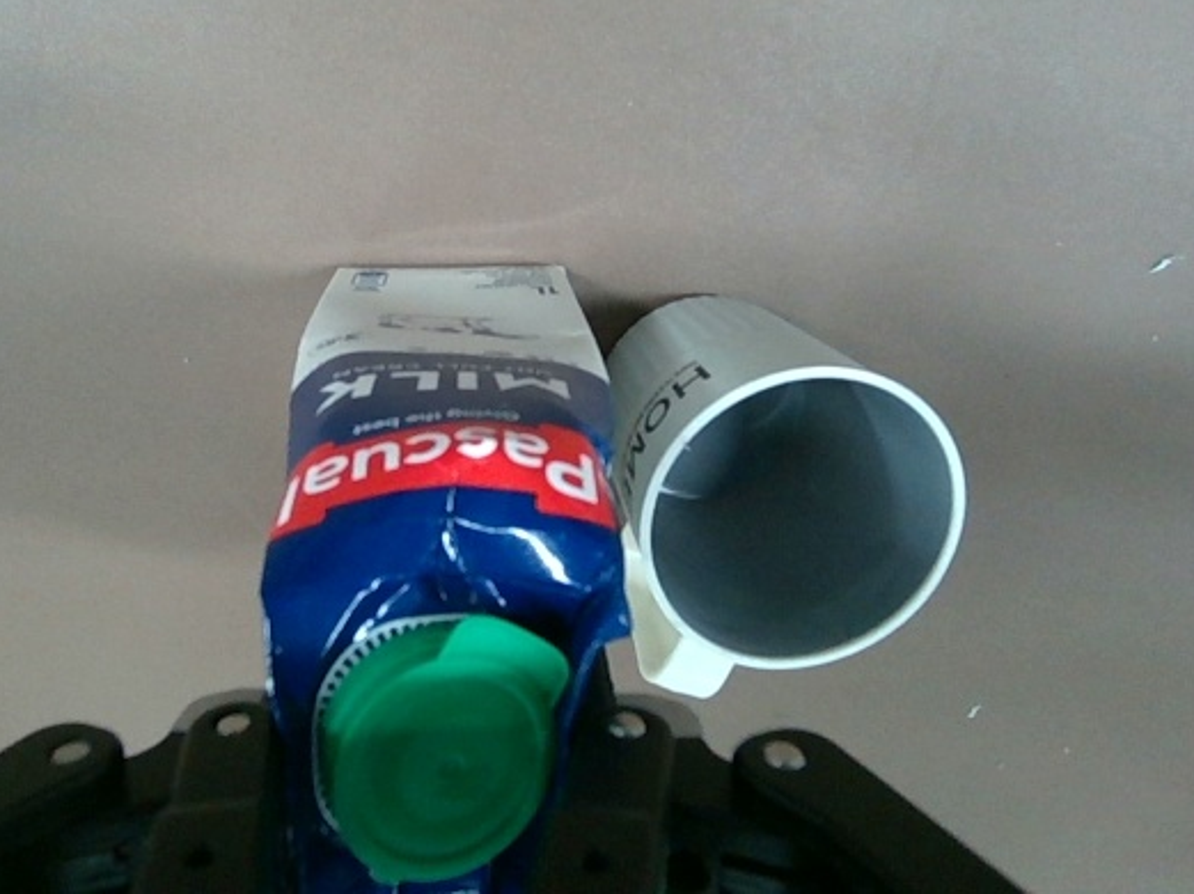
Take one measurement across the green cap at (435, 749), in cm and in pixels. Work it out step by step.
Real size: about 3.0 cm
Endpoints: (312, 749), (553, 749)
Size in pixels = 553 - 312 = 241 px
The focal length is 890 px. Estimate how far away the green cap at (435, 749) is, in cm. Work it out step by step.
Depth = focal length * real size / size in pixels = 890 * 3.0 / 241 = 11.1 cm
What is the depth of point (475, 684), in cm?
11.0
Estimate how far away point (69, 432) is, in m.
0.298
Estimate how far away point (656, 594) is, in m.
0.206
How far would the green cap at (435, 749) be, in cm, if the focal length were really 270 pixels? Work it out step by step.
Depth = focal length * real size / size in pixels = 270 * 3.0 / 241 = 3.4 cm
